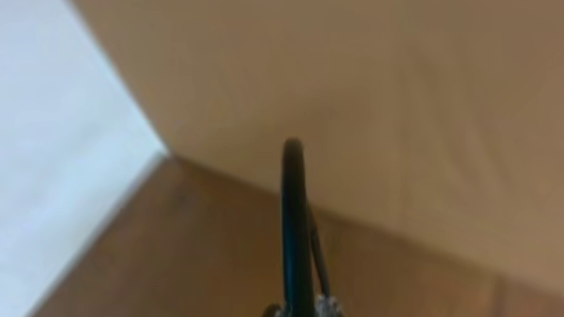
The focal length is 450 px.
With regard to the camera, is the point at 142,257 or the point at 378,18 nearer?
the point at 378,18

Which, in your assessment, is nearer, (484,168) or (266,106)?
(484,168)

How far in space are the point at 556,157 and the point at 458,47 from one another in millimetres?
123

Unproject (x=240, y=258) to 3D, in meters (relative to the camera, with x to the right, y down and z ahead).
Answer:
(-0.055, 0.133, 0.588)

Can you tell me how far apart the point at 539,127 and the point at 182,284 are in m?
0.454

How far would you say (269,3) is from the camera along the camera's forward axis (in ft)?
1.227

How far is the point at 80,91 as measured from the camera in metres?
0.605

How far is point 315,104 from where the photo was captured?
0.446m

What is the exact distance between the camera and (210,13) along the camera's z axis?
42.2 cm

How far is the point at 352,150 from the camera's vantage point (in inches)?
18.65

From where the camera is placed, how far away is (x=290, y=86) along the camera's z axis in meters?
0.446

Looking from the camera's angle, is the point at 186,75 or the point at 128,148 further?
the point at 128,148

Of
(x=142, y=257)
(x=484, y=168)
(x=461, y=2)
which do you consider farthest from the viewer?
(x=142, y=257)

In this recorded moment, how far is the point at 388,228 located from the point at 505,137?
23.1 cm

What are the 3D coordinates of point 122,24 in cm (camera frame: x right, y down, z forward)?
(-18.1, -15.2, 52.3)

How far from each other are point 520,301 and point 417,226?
13.4 centimetres

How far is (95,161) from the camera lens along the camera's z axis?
650 mm

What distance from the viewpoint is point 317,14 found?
1.168 ft

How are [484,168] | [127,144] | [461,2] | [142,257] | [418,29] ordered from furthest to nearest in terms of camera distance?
[127,144] → [142,257] → [484,168] → [418,29] → [461,2]

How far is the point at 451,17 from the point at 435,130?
0.115 metres

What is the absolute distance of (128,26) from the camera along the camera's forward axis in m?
0.518

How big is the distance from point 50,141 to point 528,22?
54.9cm

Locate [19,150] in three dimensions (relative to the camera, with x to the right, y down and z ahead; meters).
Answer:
(-0.320, -0.009, 0.553)
